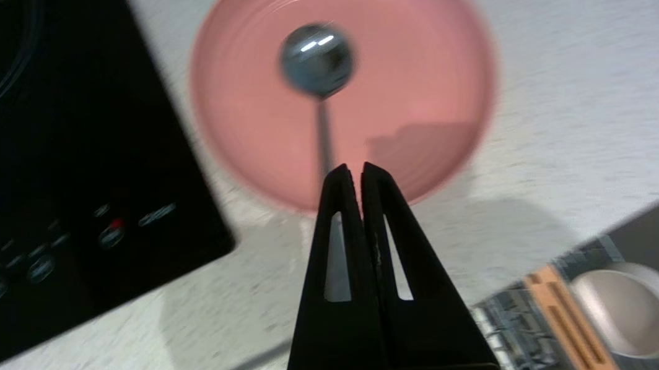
Q: Which is closer to where the photo was taken from, the surface at (x=617, y=357) or the surface at (x=460, y=94)?
A: the surface at (x=460, y=94)
Q: Please verify whether the lens is less than 20 inches from the surface at (x=349, y=89).
A: yes
Q: depth of the surface at (x=437, y=119)
A: 10.7 inches
Q: Estimate depth: the surface at (x=322, y=148).
A: 10.8 inches
Q: How far back from the lens is the surface at (x=609, y=102)?
A: 11.1 inches
Q: At what distance from the camera does the surface at (x=616, y=137) appear?
A: 10.7 inches
